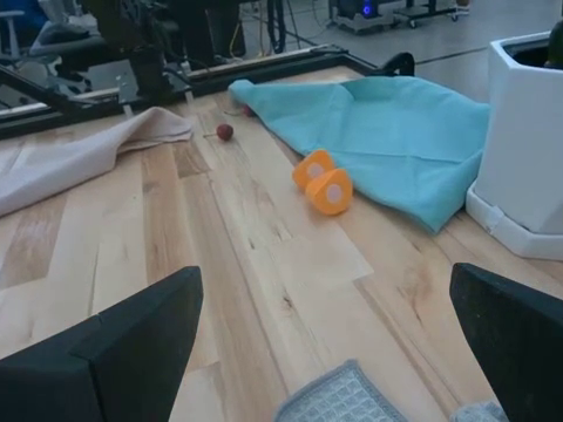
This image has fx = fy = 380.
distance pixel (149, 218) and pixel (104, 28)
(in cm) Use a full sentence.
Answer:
In the real scene, pixel (149, 218) and pixel (104, 28) are separated by 37.0 centimeters, point to point.
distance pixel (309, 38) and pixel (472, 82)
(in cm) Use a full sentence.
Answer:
In the real scene, pixel (309, 38) and pixel (472, 82) are separated by 236.9 centimeters, point to point.
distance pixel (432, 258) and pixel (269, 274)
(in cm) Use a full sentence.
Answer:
In the real scene, pixel (432, 258) and pixel (269, 274) are separated by 13.3 centimeters, point to point.
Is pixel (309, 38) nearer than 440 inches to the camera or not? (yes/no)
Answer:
yes
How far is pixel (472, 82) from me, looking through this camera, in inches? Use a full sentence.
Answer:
In this image, the depth of pixel (472, 82) is roughly 114.8 inches.
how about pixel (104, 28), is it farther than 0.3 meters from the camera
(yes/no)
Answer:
yes
